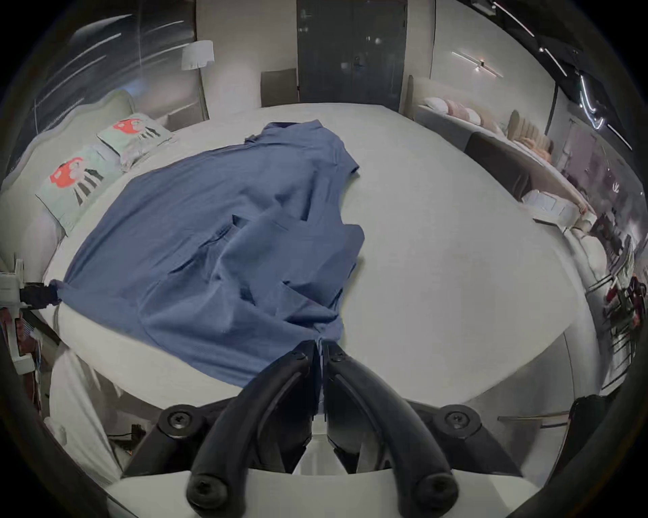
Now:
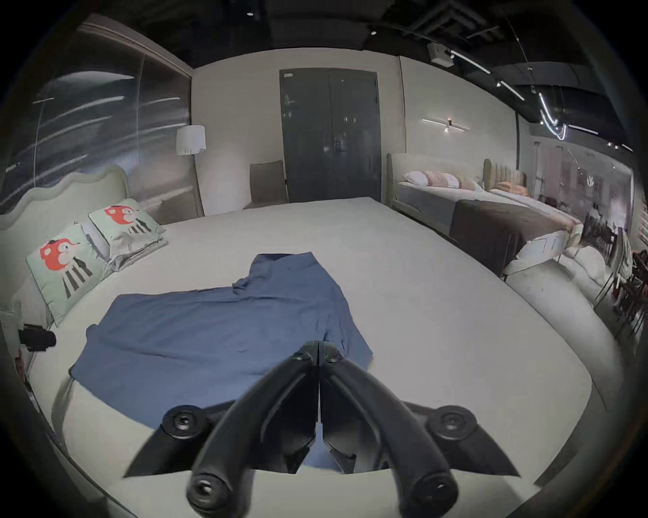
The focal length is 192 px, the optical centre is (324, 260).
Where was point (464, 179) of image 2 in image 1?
[487, 120]
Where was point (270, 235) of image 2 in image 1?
[280, 120]
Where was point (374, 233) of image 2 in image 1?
[379, 124]
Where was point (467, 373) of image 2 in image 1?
[449, 209]
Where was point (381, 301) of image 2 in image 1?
[375, 154]
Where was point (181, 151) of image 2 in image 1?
[187, 67]
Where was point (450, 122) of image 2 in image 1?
[482, 64]
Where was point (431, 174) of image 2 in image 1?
[452, 104]
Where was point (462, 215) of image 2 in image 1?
[476, 144]
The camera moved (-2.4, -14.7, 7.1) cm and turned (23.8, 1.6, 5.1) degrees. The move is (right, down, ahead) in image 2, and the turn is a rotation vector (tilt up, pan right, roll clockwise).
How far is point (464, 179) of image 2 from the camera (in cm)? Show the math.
In image 1: (487, 120)
Lens distortion: too large to triangulate
Estimated depth ≈ 232.5 cm
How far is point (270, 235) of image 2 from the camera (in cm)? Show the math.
In image 1: (280, 120)
Lens distortion: too large to triangulate
Estimated depth ≈ 69.4 cm
